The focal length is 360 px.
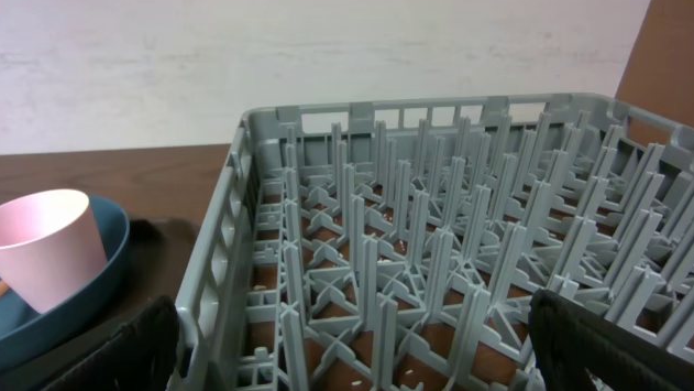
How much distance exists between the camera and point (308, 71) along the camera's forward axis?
54.2cm

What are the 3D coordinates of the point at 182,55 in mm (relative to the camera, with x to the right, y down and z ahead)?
(-240, -204, 514)

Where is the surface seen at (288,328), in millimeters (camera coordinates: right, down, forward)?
(-31, 71, 190)

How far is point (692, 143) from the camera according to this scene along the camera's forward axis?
35.3cm

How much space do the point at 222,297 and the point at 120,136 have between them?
466mm

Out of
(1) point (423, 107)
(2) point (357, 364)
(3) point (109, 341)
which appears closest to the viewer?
(3) point (109, 341)

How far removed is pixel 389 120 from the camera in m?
0.477

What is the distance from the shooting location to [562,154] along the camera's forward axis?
1.179 ft

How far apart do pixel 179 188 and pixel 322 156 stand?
0.639 feet

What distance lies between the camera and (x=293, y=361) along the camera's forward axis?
20.3cm

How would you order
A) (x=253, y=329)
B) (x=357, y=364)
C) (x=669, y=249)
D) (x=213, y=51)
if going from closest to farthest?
1. (x=357, y=364)
2. (x=253, y=329)
3. (x=669, y=249)
4. (x=213, y=51)

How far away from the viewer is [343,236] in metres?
0.360

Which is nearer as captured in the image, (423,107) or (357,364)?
(357,364)

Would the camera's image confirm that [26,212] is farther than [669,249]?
No

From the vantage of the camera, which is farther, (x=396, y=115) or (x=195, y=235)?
(x=396, y=115)

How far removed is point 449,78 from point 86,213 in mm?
509

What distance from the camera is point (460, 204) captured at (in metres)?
0.395

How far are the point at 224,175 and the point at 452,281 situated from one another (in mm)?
211

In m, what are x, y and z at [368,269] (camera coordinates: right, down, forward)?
(0.015, 0.051, 0.248)

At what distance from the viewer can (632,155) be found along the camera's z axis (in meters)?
0.414

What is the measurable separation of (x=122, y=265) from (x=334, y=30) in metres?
0.408

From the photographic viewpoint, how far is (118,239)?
0.333 m

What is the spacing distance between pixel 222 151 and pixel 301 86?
0.531 feet
